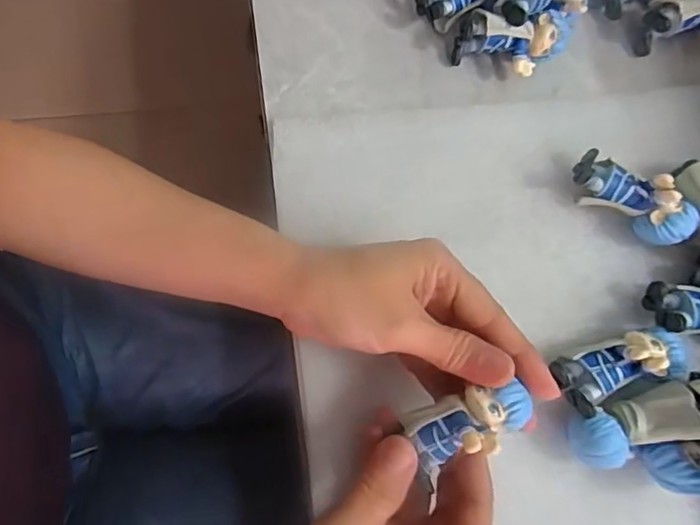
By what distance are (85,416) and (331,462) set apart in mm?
241

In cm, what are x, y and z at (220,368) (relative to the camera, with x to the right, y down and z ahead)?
(-11.1, 8.7, 43.9)

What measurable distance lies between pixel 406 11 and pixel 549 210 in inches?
5.85

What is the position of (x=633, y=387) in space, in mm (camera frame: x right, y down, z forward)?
(136, 60, 310)

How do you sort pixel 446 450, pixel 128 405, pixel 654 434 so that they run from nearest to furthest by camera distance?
1. pixel 446 450
2. pixel 654 434
3. pixel 128 405

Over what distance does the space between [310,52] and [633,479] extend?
0.957 feet

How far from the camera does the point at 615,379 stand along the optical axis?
0.997 ft

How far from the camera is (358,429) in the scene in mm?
288

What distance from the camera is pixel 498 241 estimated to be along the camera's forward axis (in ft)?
1.065

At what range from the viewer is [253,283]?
0.260 m

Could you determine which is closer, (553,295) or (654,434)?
(654,434)

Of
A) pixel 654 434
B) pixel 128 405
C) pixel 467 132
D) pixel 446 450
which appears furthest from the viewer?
pixel 128 405

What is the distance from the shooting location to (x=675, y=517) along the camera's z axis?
323mm

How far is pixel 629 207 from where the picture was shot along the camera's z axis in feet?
1.057

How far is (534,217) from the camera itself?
0.330 meters

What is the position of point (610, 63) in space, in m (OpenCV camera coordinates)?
(0.156, -0.126, 0.359)

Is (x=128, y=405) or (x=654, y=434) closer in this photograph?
(x=654, y=434)

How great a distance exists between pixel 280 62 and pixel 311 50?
0.071 ft

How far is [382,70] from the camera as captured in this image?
32.6 centimetres

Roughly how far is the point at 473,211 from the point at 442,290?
79mm

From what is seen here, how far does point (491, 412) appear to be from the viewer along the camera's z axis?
0.826ft

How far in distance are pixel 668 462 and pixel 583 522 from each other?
51 mm

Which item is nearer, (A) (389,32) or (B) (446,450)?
(B) (446,450)
